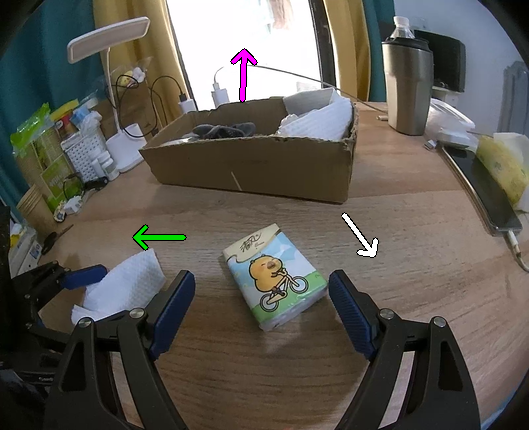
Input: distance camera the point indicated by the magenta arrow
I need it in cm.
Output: 132.8 cm
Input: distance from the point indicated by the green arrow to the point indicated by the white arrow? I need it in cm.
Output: 24.5 cm
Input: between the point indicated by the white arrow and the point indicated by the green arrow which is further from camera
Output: the point indicated by the green arrow
